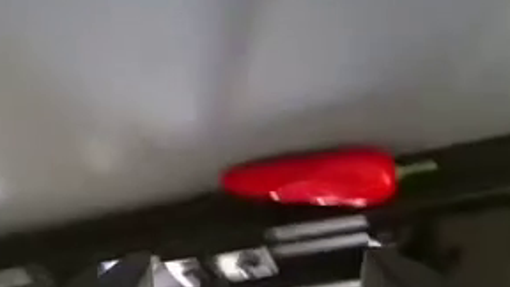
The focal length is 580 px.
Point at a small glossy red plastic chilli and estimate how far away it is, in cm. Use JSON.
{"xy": [347, 176], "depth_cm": 17.5}
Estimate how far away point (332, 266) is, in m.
0.202
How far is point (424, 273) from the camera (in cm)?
9.3
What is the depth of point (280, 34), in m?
0.144
